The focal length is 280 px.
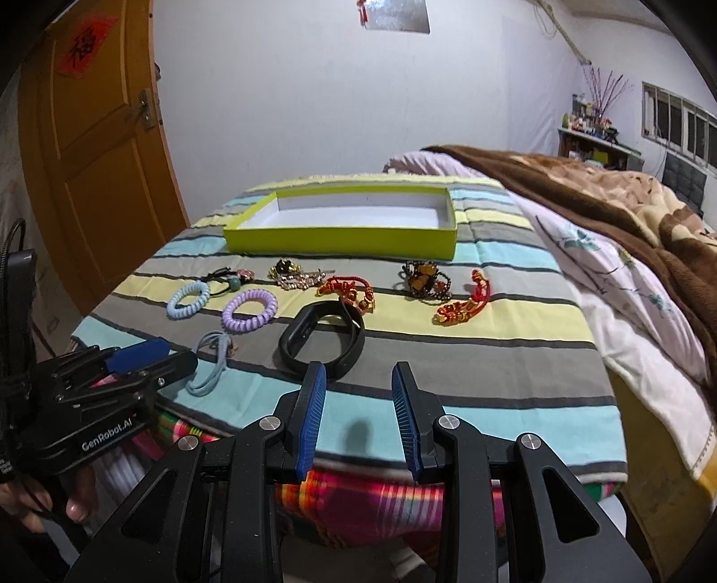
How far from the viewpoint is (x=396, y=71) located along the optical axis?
1103 mm

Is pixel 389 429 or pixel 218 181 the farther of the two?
pixel 218 181

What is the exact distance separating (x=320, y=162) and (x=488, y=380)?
144.4cm

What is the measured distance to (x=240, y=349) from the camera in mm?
197

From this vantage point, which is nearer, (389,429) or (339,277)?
(389,429)

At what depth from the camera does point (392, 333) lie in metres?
0.201

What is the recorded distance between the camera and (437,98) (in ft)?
4.085

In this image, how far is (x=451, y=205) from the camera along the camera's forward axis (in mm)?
308

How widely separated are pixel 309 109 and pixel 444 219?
4.038ft

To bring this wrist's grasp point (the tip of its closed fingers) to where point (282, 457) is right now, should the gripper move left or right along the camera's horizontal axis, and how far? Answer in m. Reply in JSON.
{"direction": "left", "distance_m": 0.023}

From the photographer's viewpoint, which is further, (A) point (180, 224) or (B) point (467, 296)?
(A) point (180, 224)

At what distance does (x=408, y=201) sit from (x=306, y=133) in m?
1.151

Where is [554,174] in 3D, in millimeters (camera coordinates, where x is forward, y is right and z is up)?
(660, 645, 414)

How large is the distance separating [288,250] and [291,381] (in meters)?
0.181

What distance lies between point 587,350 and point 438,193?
294mm

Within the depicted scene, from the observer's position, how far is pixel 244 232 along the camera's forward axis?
0.307 m

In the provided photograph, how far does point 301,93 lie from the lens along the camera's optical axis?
3.546 ft

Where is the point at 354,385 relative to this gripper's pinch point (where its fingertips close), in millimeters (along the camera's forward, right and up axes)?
(37, -2, -16)

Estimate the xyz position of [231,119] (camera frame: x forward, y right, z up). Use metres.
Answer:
(1.060, -0.631, 0.916)

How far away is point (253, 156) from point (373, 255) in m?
1.284

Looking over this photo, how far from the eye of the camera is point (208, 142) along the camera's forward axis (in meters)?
1.095

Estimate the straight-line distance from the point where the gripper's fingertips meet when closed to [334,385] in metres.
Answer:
0.044

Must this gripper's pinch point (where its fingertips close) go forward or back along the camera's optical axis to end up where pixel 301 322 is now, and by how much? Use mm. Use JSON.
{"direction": "forward", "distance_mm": 67}

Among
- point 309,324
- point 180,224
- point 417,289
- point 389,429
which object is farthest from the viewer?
point 180,224

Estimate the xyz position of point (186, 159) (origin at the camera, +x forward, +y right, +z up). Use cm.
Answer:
(110.9, -89.6, 74.4)

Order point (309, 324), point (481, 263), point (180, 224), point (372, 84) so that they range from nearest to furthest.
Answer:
1. point (309, 324)
2. point (481, 263)
3. point (180, 224)
4. point (372, 84)

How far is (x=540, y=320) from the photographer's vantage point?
0.619ft
